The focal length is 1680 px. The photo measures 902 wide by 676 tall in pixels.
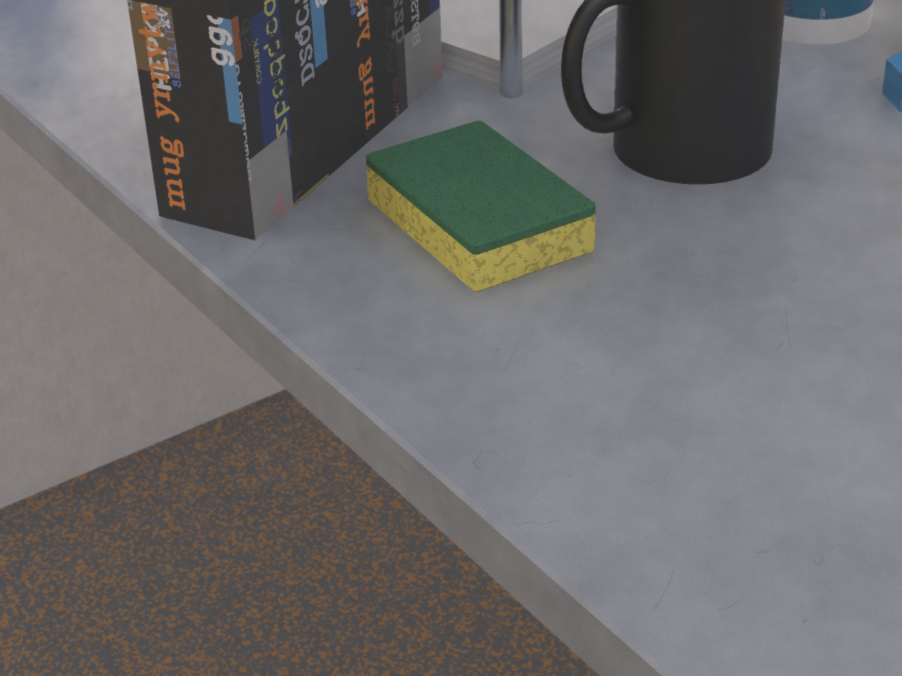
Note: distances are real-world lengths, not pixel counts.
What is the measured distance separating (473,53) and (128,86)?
193 mm

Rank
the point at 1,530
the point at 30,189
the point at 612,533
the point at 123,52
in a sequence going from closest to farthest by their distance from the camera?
the point at 612,533
the point at 123,52
the point at 30,189
the point at 1,530

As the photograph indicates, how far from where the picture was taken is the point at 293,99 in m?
0.793

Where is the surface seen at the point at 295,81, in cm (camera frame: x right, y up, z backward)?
(-7.3, 12.1, -79.1)

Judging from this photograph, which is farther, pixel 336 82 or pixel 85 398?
pixel 85 398

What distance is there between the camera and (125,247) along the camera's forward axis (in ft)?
5.651

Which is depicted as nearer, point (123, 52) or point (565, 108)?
point (565, 108)

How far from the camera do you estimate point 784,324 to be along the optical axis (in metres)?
0.723

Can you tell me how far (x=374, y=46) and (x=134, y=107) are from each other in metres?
0.149

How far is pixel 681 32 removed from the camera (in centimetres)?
78.2

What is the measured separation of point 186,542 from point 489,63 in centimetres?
93.3

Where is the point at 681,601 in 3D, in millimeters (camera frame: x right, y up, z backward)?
(80, -91, -584)

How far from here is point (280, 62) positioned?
77.5cm

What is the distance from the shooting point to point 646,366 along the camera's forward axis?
700 mm

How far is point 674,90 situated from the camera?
2.625 ft

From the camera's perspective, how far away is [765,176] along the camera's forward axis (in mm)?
830

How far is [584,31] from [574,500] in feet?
0.843
